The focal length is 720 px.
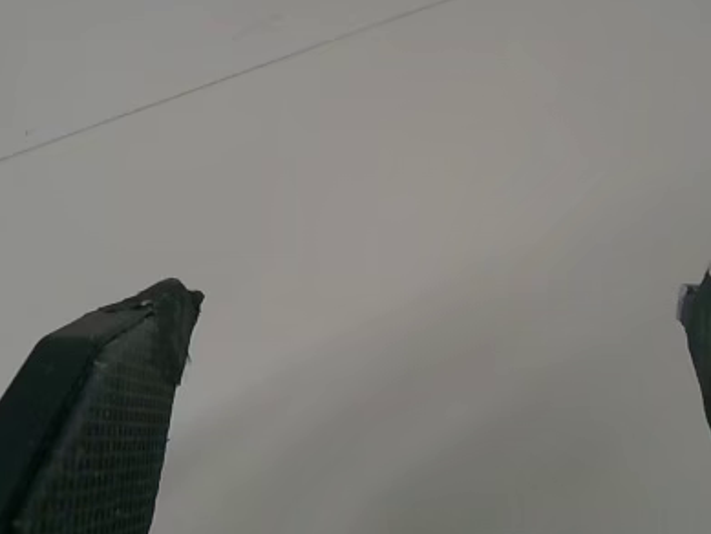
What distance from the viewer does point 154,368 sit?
89 mm

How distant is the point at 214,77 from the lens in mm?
261

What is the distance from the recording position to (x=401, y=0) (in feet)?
0.867

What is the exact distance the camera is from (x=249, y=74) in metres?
0.259

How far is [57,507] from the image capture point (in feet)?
0.207

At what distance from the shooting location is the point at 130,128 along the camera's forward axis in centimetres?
25.6

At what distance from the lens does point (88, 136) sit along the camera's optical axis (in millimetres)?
258

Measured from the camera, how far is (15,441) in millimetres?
64

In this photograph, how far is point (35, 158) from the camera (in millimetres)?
257

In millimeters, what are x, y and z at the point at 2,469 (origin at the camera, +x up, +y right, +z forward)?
(-17, -29, 61)
